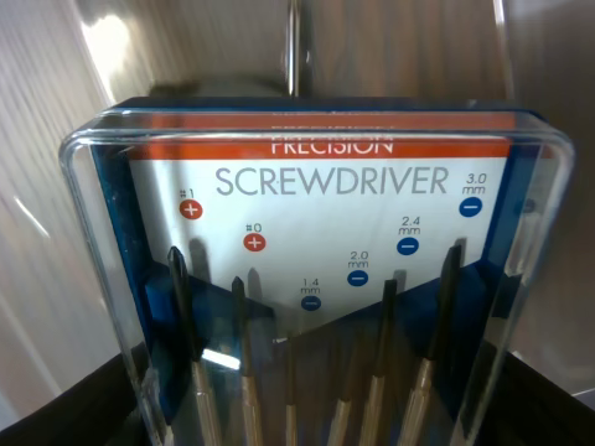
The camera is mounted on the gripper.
i need the depth for the surface at 317,92
(A) 4 cm
(B) 10 cm
(C) 16 cm
(D) 6 cm
=> (C) 16 cm
Say which is more distant from the camera: the surface at 39,153 or the surface at 146,172.
(A) the surface at 39,153
(B) the surface at 146,172
=> (A) the surface at 39,153
Give me the range from the camera to the surface at 502,150.
(A) 6 cm
(B) 2 cm
(C) 1 cm
(D) 4 cm
=> (A) 6 cm
How much farther away does the surface at 6,191 sit than the surface at 123,392?
(A) 11 cm
(B) 20 cm
=> (A) 11 cm
How far are the surface at 67,296 and the surface at 39,153 from each other?
(A) 7 cm
(B) 3 cm
=> (A) 7 cm
